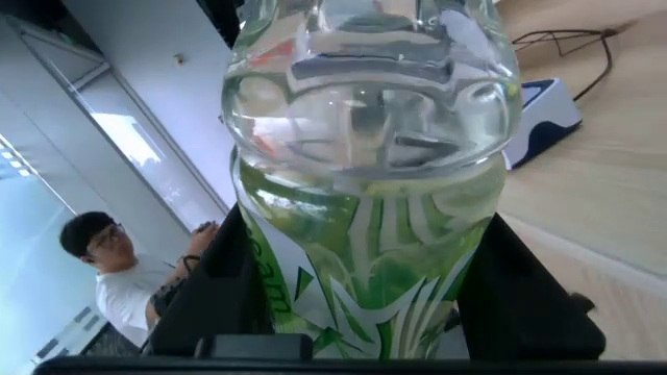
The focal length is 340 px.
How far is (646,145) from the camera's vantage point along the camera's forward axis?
31.6cm

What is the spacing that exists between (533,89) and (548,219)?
0.210 m

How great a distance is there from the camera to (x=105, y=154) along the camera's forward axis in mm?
2510

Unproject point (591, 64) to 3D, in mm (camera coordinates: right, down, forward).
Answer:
(404, -190, 538)

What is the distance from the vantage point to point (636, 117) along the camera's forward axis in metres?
0.362

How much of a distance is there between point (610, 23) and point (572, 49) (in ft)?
0.275

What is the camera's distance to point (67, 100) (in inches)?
94.64

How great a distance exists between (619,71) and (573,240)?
0.337 m

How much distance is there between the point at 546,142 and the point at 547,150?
0.012 meters

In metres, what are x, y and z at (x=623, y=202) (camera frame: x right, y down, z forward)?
(0.232, 0.015, 0.274)

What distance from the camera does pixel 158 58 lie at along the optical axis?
10.801 feet

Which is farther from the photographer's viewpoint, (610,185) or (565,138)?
(565,138)

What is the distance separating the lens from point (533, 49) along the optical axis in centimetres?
78.8

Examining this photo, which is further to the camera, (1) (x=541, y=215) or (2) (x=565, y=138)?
(2) (x=565, y=138)

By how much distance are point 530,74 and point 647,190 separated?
476 millimetres

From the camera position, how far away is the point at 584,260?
0.256 metres

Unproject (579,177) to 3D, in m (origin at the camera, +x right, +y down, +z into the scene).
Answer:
(0.240, -0.007, 0.333)

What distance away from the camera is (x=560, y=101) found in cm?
42.3

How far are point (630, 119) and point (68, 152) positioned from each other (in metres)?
3.049

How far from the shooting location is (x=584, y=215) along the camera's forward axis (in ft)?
0.950
